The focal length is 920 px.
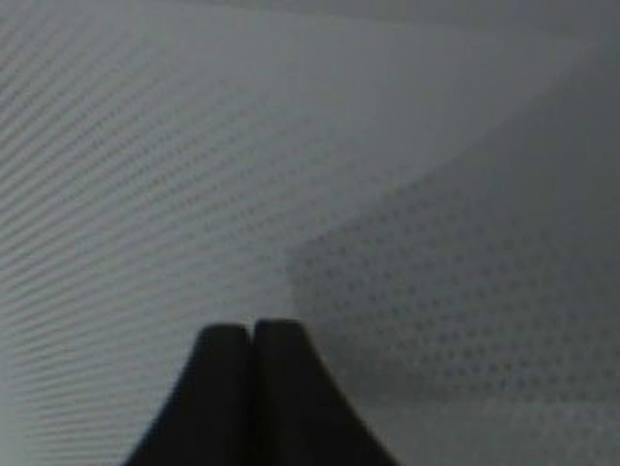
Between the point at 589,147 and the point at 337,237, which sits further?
the point at 337,237

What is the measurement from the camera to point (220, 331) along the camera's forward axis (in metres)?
0.116

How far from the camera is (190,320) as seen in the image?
15.2 cm

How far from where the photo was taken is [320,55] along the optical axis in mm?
107

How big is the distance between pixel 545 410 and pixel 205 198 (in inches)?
2.13

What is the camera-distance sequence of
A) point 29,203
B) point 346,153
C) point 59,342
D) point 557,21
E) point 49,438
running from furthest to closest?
point 49,438, point 59,342, point 29,203, point 346,153, point 557,21

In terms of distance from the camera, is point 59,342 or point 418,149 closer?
point 418,149

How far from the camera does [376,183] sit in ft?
0.363

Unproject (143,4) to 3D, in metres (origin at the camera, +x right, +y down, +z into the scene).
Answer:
(-0.022, -0.030, 0.121)

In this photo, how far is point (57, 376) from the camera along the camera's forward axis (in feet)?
0.659

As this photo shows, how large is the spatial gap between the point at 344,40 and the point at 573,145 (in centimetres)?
2.8

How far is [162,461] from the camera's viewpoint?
0.085 metres

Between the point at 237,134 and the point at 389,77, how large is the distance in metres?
0.027

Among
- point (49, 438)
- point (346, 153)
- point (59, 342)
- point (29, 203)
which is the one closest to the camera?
point (346, 153)

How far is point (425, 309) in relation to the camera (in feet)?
0.380

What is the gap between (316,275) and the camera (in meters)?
0.126

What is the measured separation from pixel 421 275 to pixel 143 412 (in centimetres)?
8.6

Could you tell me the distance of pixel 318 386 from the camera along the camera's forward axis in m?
0.100

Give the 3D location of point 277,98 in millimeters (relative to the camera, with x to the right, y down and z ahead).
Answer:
(-4, -17, 114)

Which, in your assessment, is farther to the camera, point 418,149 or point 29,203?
point 29,203

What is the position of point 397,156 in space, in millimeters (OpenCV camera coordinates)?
(10, -9, 107)

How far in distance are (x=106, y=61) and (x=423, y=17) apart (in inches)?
2.16
